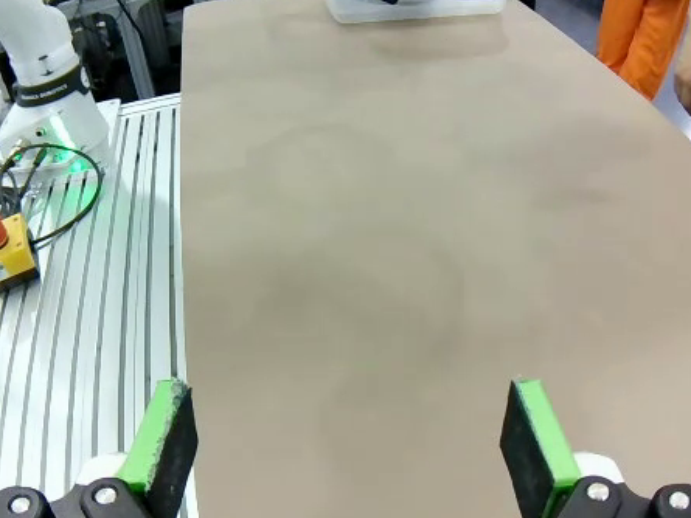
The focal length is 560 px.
Give me the depth of the point at (250, 281). -> Depth: 46.3 cm.
Does the point at (103, 292) lie farther from the camera than the point at (572, 386)? -> yep
If I'm looking through this camera, how far away is the point at (564, 320)? -> Somewhere near 41.7 cm.
how about the point at (556, 334), is it farther than 80 cm from the camera -> nope
What's the camera depth reading for the point at (208, 103)? -> Estimated at 68.7 cm.
So how far is the point at (103, 292) from the point at (564, 320)? -> About 53.9 cm.
Can you tell how far the point at (520, 345) is from the camera? -> I'd estimate 40.5 cm.
